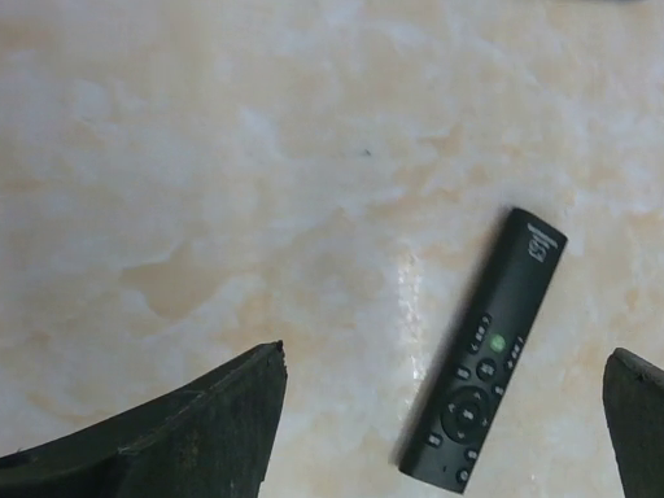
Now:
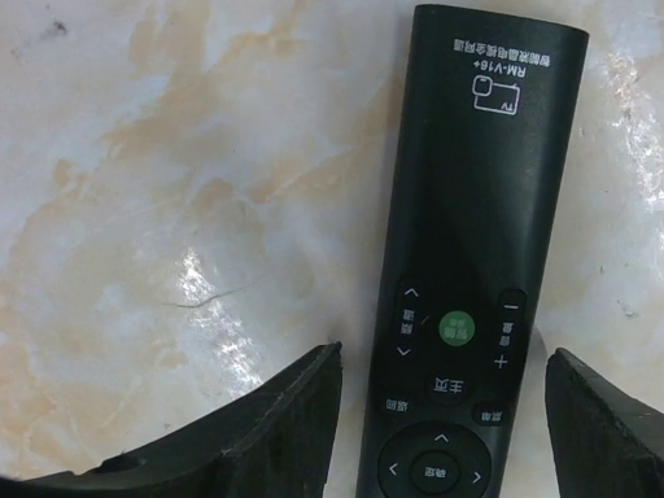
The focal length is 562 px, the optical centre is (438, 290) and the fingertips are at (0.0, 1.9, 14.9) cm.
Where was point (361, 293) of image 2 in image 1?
[449, 320]
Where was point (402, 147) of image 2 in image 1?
[495, 258]
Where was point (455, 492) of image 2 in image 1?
[474, 428]
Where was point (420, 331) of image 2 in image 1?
[483, 340]
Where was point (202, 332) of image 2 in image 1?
[371, 315]
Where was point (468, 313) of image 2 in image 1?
[503, 337]
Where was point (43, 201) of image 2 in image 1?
[322, 222]
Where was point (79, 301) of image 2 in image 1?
[315, 278]
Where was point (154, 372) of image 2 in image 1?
[334, 327]
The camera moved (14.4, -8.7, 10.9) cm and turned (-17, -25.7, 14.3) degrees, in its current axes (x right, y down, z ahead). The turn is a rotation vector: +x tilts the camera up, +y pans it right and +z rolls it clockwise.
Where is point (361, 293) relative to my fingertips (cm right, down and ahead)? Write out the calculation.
Same point in image 1: (449, 320)
Lens distortion: small
Without the rotation = (449, 320) rotated by (17, 25.7, -14.3) degrees = (712, 102)
Disparity in x = 712 - 361 = 351 px
Pixels from centre = 712 - 438 = 274 px
Depth = (focal length * move right - pixels from centre * move ahead) / disparity = (562 * 14.4 - 274 * 10.9) / 351 = (8092.8 - 2986.6) / 351 = 5106.2 / 351 = 14.5 cm
Right of the camera = (x - centre x) * depth / focal length = (361 - 438) * 14.5 / 562 = -2.0 cm
Down from the camera = (y - centre y) * depth / focal length = (293 - 290) * 14.5 / 562 = 0.1 cm
Offset = (right, down, depth) - fingertips = (-2.0, 0.1, 14.5) - (0.0, 1.9, 14.9) = (-2.0, -1.8, -0.4) cm
Between the fingers? maybe
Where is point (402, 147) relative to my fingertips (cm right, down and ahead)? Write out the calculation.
Same point in image 1: (495, 258)
Lens distortion: small
Without the rotation = (495, 258) rotated by (17, 25.7, -14.3) degrees = (760, 6)
Disparity in x = 760 - 402 = 358 px
Pixels from centre = 760 - 438 = 322 px
Depth = (focal length * move right - pixels from centre * move ahead) / disparity = (562 * 14.4 - 322 * 10.9) / 358 = (8092.8 - 3509.8) / 358 = 4583 / 358 = 12.8 cm
Right of the camera = (x - centre x) * depth / focal length = (402 - 438) * 12.8 / 562 = -0.8 cm
Down from the camera = (y - centre y) * depth / focal length = (147 - 290) * 12.8 / 562 = -3.3 cm
Offset = (right, down, depth) - fingertips = (-0.8, -3.3, 12.8) - (0.0, 1.9, 14.9) = (-0.8, -5.2, -2.1) cm
Between the fingers? no
